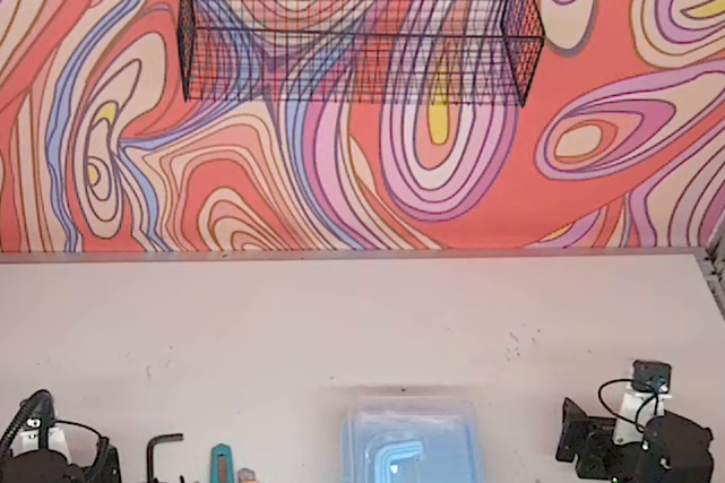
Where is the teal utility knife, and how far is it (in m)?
(223, 477), 0.984 m
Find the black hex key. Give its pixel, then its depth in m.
(152, 442), 1.029 m
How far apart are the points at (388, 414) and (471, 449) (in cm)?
10.1
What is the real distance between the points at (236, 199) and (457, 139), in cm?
32.4
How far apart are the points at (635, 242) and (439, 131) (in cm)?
38.7
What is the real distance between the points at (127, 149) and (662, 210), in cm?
78.9
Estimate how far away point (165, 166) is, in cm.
117.0
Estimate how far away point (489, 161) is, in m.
1.173
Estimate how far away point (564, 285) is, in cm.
127.9
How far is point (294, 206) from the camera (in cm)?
122.2
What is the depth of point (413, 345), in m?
1.135
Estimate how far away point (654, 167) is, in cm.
118.0
